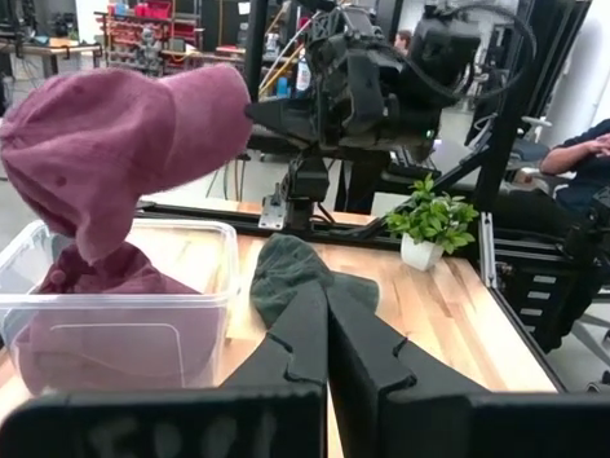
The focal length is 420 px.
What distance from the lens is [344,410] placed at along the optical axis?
8.2 cm

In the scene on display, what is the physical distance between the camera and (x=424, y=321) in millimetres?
678

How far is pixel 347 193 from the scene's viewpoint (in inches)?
46.03

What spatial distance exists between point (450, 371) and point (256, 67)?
117.9 cm

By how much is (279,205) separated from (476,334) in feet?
1.525

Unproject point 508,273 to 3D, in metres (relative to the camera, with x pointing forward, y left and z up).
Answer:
(0.923, -0.443, -0.097)

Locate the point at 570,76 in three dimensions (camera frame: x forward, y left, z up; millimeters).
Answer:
(3690, -2306, 1320)

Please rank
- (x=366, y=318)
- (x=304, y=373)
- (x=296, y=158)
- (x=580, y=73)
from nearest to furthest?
1. (x=304, y=373)
2. (x=366, y=318)
3. (x=296, y=158)
4. (x=580, y=73)

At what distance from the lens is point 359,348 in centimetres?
7.3

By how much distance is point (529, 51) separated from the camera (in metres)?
0.766

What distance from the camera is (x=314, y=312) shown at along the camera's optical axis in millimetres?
87

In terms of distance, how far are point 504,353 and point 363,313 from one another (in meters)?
0.638

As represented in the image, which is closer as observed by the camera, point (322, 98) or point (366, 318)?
point (366, 318)

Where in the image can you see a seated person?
(589, 184)

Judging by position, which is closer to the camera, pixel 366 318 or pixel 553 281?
pixel 366 318

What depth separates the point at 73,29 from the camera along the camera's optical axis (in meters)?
3.928

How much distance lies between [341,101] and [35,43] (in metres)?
4.111

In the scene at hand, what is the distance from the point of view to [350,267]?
791mm
